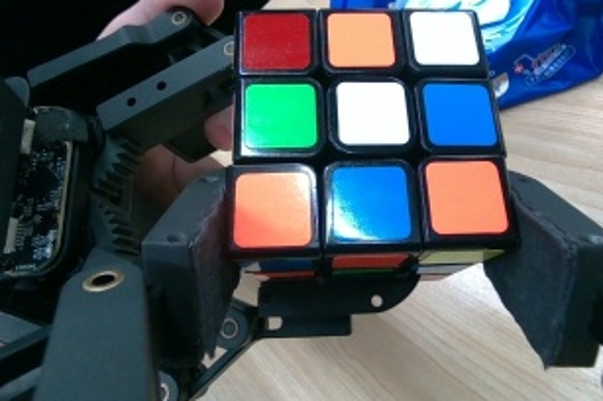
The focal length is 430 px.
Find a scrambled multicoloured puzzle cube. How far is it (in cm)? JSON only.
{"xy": [368, 185], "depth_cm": 7.8}
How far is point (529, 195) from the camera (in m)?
0.08
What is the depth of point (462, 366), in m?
0.17
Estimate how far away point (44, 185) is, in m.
0.11
